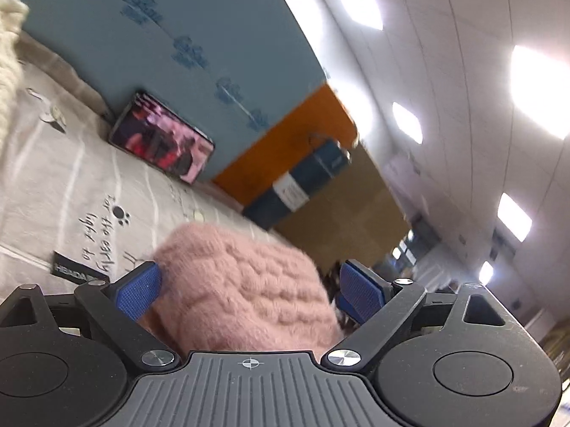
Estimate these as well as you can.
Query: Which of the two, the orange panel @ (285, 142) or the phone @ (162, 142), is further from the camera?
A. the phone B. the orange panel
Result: B
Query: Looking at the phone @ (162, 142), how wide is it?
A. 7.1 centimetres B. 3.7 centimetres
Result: A
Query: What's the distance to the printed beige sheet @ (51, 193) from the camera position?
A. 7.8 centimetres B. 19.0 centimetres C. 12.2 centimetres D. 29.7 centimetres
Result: B
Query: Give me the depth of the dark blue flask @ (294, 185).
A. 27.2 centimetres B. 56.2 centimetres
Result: B
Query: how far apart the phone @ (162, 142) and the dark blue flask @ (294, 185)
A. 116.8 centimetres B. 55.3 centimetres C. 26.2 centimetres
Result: C
